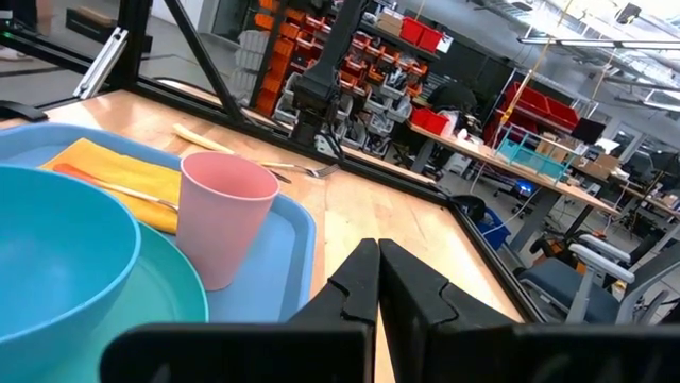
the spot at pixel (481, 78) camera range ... 4.05m
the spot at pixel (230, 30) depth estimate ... 4.38m
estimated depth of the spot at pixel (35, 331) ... 0.15m
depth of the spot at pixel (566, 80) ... 4.38m
